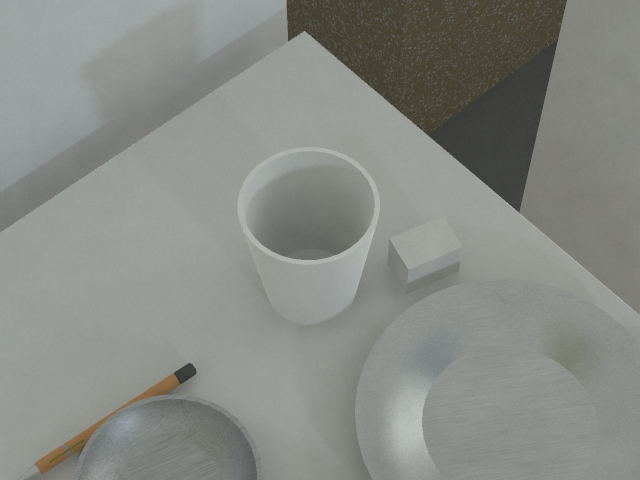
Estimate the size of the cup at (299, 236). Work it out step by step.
Actual size: about 10.8 cm
Edge pixels: (277, 311), (325, 148)
Size in pixels = sqrt((325 - 277)^2 + (311 - 148)^2) = 170 px
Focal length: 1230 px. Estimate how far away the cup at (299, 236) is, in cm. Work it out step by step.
Distance from the camera = focal length * actual size / size in pixels = 1230 * 10.8 / 170 = 78.1 cm
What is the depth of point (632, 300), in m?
1.429
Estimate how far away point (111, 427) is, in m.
0.706
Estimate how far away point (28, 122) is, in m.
0.804
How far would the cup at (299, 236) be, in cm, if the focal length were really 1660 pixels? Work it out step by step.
Distance from the camera = focal length * actual size / size in pixels = 1660 * 10.8 / 170 = 105.5 cm
